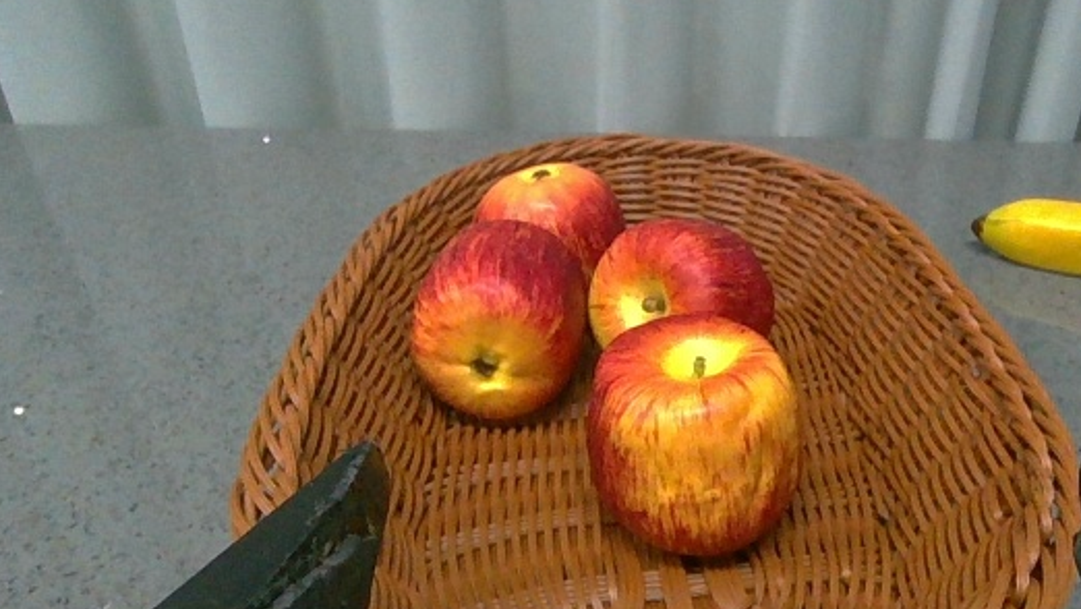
Q: Say the depth of the big yellow-red apple.
[a] 23.7 cm
[b] 13.6 cm
[c] 41.0 cm
A: a
Q: How wide is the big yellow-red apple, so I know how far to open the claw?
[a] 3.2 cm
[b] 6.3 cm
A: b
